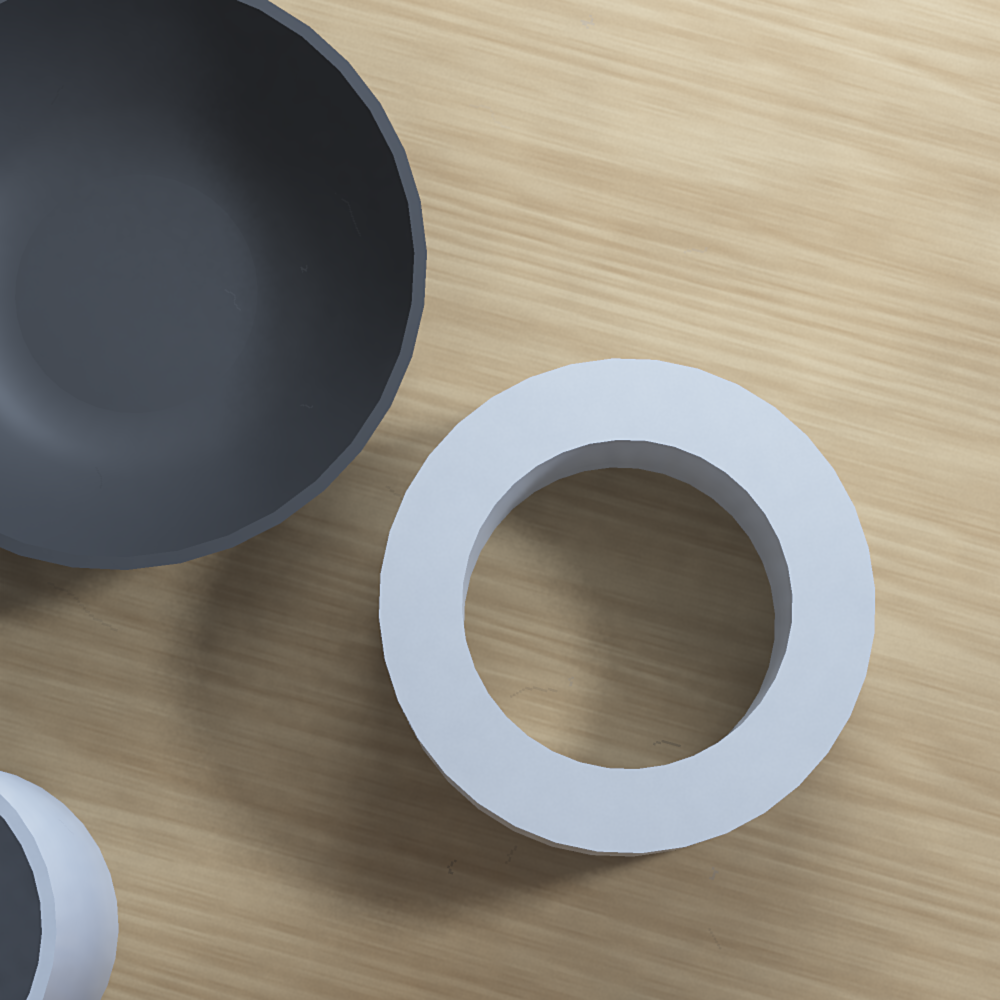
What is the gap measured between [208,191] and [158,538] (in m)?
0.093

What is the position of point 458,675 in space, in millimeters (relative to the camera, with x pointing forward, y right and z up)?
(756, -9, -40)

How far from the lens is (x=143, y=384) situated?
0.809 metres

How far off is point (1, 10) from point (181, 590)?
0.146 meters

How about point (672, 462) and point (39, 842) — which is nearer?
point (39, 842)

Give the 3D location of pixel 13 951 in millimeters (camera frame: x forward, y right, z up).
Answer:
(792, -117, -108)

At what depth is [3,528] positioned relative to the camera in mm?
771

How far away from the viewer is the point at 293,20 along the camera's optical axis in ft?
2.566

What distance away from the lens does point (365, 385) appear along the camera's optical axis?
0.783 m

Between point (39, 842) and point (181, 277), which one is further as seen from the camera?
point (181, 277)

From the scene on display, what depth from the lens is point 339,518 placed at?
80.9 cm

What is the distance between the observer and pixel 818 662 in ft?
2.483

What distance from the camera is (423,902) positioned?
2.617 feet

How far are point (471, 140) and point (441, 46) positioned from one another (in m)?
0.025

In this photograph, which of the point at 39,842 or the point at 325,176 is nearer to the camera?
the point at 39,842

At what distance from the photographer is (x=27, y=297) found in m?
0.812

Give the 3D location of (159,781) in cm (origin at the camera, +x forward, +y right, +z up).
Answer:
(80.1, -8.3, -6.8)

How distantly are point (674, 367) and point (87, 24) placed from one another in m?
0.166

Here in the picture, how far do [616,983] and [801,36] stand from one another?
239mm

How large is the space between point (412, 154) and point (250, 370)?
0.223 ft

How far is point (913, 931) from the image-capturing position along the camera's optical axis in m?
0.797
